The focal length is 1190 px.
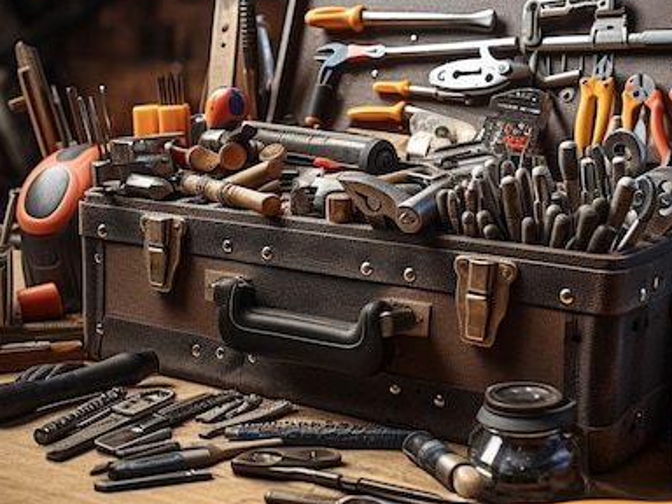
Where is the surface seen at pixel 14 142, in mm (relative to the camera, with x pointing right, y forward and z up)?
(-1141, 4311, 390)

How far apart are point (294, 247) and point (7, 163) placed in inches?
125

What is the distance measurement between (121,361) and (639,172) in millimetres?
676

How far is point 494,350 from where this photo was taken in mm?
1281

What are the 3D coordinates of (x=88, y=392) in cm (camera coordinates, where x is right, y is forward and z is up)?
(-30, 146, -17)

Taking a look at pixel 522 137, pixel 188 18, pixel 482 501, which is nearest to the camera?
pixel 482 501

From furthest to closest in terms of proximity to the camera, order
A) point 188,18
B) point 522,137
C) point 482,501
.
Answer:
point 188,18 > point 522,137 > point 482,501

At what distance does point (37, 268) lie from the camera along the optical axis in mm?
1795

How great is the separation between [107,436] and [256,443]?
0.54 ft

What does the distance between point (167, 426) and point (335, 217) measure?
304 millimetres

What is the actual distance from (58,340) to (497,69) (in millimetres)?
734

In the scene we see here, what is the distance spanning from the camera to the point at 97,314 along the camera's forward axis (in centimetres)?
162

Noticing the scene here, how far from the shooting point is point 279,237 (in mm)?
1425

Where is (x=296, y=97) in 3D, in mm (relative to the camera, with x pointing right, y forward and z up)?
(-64, 1953, 253)

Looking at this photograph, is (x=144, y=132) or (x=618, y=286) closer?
(x=618, y=286)

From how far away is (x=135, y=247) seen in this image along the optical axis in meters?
1.56

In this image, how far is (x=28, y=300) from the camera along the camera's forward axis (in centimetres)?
176

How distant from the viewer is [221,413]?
1.41 m

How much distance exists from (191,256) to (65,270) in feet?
1.17

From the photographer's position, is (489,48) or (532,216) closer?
(532,216)

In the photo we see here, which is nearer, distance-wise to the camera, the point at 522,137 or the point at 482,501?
the point at 482,501

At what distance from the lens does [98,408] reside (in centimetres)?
141

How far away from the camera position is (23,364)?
1578mm
